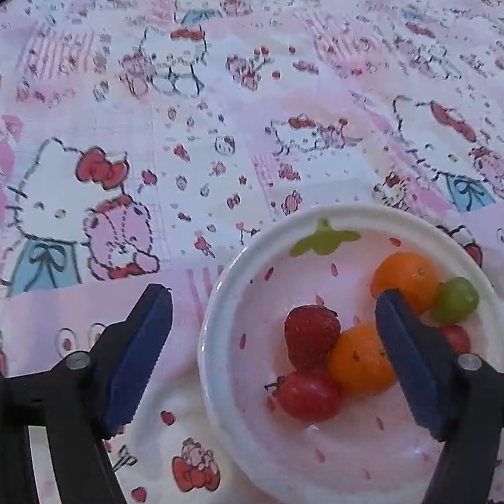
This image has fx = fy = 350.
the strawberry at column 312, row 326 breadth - 1.1 inches
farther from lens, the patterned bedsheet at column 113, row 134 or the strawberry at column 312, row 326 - The patterned bedsheet
